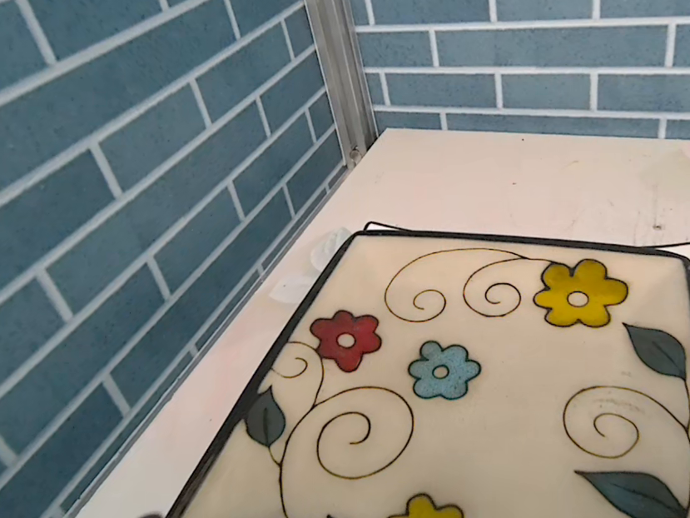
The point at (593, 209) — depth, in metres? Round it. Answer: 0.40
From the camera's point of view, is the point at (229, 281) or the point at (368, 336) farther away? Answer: point at (229, 281)
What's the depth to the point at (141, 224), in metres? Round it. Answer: 0.41
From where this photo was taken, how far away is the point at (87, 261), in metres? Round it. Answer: 0.38
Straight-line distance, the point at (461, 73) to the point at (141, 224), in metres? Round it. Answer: 0.32
